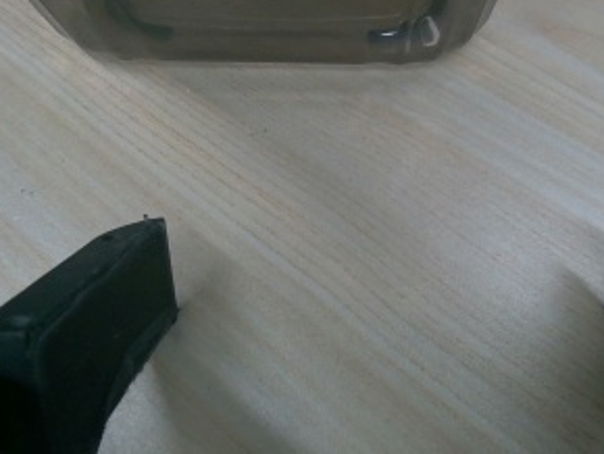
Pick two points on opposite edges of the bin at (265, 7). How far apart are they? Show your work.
Actual span ~ 14.1 cm
Edge pixels: (38, 9), (492, 9)
Apparent span = 492 - 38 = 454 px
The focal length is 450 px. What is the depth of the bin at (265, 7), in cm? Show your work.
Depth = focal length * actual span / apparent span = 450 * 14.1 / 454 = 14.0 cm
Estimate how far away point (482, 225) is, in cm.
10.7
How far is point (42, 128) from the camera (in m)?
0.121
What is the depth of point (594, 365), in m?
0.093
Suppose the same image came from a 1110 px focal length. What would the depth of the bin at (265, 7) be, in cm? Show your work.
Depth = focal length * actual span / apparent span = 1110 * 14.1 / 454 = 34.5 cm
